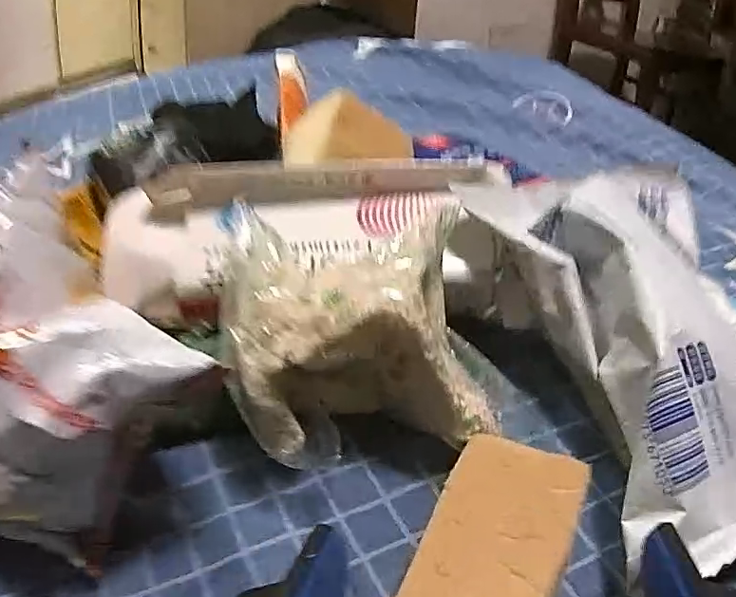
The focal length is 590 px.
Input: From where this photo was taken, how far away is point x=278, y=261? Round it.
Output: 0.17 m
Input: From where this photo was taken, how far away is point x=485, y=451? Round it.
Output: 0.13 m
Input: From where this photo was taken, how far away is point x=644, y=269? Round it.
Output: 0.16 m
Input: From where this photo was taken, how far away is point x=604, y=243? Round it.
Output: 0.17 m
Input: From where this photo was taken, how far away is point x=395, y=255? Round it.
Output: 0.17 m
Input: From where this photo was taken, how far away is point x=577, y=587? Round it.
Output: 0.12 m
